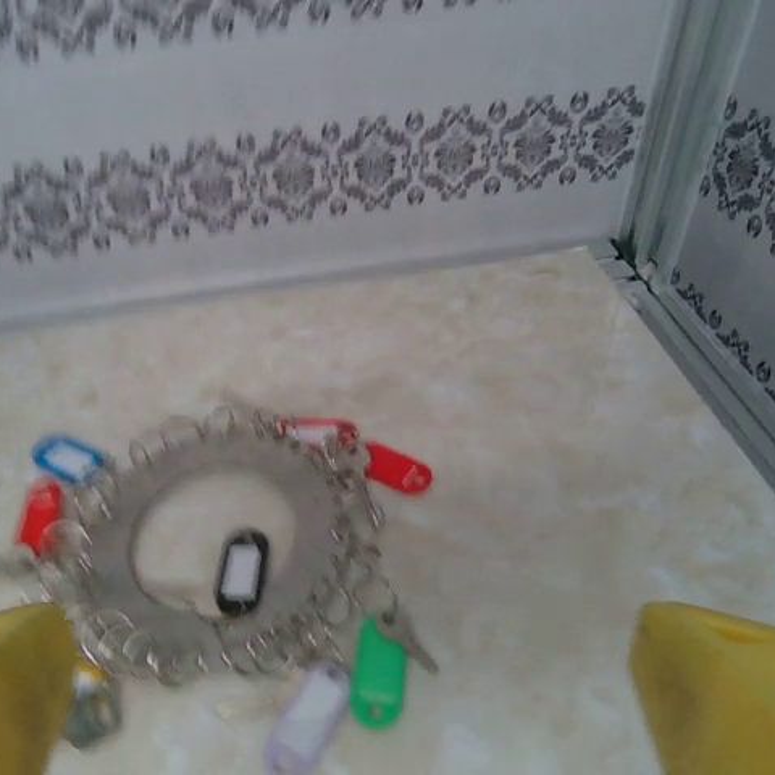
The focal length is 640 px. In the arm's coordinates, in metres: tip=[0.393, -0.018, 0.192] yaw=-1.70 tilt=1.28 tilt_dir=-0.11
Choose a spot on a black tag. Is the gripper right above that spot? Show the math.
Black tag: at (241, 570)
Where the gripper would land: below the picture
Offset right in the picture ≈ -0.070 m
Offset up in the picture ≈ 0.127 m
Picture right, in the arm's axes = (cos(yaw), sin(yaw)) = (cos(-1.70), sin(-1.70)) = (-0.129, -0.992)
Picture up, in the arm's axes = (-sin(yaw), cos(yaw)) = (0.992, -0.129)
Move = offset right * picture right + offset up * picture up = -0.070 * (-0.129, -0.992) + 0.127 * (0.992, -0.129) = (0.135, 0.053) m
Target = tip + move = (0.393, -0.018) + (0.135, 0.053) = (0.528, 0.035) m
Distance to move = sqrt(0.135^2 + 0.053^2) = 0.145 m
Lined up (within 0.02 m)? 0.145 >= 0.02, so no
